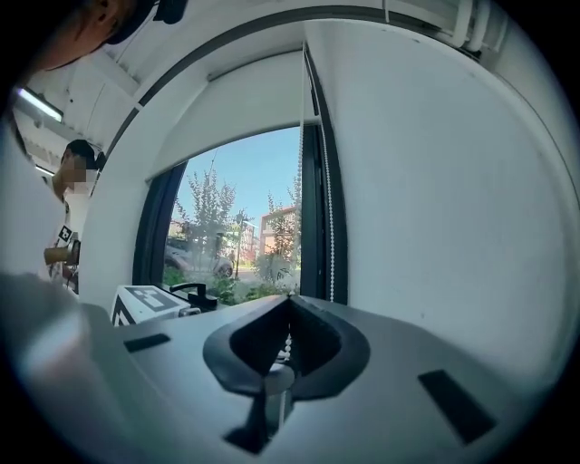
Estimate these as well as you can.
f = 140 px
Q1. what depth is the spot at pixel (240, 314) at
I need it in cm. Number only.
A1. 7.1

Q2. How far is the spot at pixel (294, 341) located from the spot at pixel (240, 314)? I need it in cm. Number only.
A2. 5.2

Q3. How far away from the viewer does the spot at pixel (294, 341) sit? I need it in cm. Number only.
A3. 8.9

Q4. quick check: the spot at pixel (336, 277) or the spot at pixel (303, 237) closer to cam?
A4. spot at pixel (336, 277)

